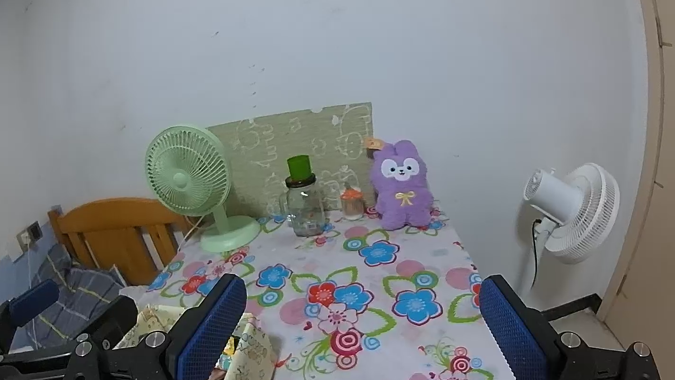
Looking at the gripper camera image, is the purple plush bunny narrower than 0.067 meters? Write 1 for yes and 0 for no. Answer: 0
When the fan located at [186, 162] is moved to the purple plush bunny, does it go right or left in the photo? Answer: Right
